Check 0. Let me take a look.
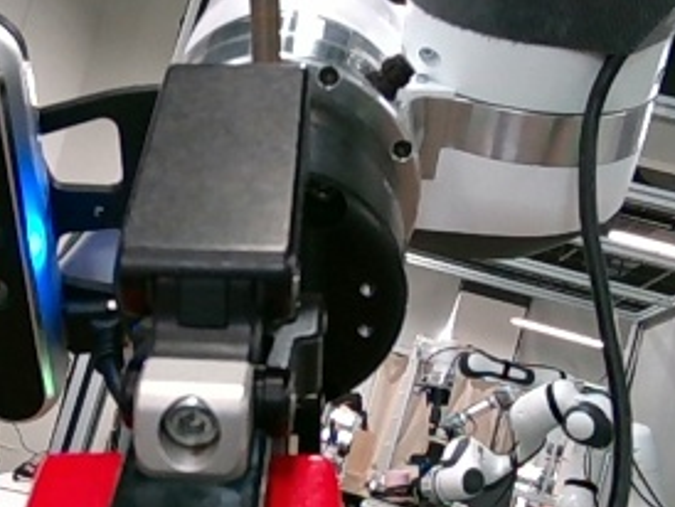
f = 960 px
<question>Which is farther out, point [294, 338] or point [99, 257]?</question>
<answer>point [99, 257]</answer>
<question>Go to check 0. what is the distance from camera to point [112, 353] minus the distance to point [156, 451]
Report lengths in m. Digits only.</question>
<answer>0.095</answer>
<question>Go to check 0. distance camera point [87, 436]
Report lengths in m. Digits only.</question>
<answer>1.133</answer>
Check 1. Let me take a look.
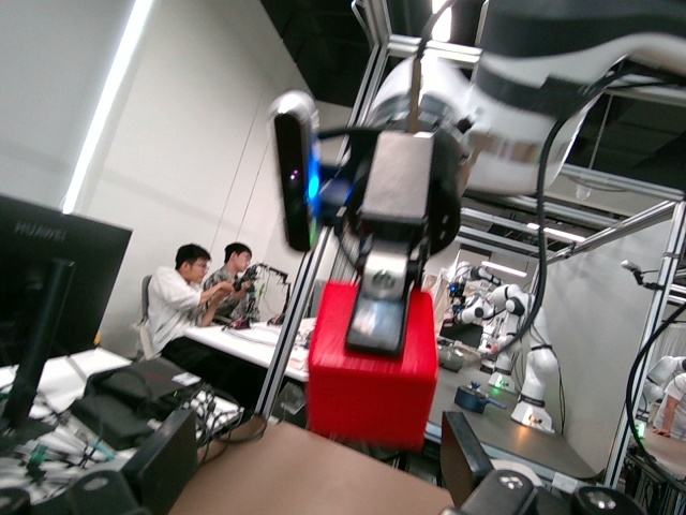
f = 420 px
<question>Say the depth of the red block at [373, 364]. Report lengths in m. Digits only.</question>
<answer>0.208</answer>
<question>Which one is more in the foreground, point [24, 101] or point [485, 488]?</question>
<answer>point [485, 488]</answer>
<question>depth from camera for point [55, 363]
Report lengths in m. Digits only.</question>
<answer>1.096</answer>
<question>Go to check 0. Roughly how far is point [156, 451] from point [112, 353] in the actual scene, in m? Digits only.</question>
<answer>0.099</answer>
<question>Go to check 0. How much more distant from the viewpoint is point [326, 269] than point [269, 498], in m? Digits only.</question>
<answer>0.092</answer>
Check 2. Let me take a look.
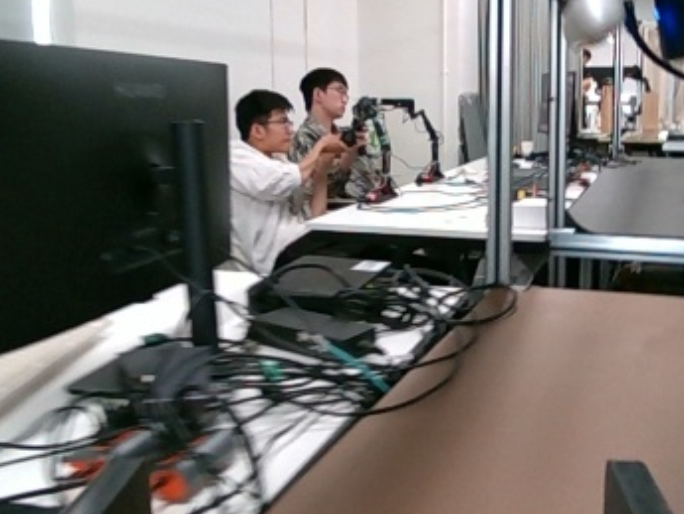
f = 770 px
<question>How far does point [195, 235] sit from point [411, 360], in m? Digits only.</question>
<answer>0.329</answer>
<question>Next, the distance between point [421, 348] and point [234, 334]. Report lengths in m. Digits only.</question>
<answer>0.291</answer>
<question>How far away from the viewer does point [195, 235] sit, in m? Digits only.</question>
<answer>0.994</answer>
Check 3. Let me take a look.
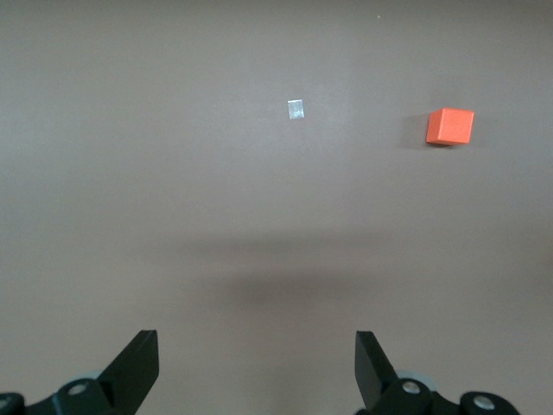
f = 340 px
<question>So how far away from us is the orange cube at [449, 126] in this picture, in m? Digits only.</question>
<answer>0.507</answer>
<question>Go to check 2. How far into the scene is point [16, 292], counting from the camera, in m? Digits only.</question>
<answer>0.832</answer>
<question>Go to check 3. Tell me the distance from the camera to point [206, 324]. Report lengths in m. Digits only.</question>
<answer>0.613</answer>
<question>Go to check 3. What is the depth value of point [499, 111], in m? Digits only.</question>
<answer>0.551</answer>
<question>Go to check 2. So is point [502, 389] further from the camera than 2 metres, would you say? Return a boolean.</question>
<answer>False</answer>
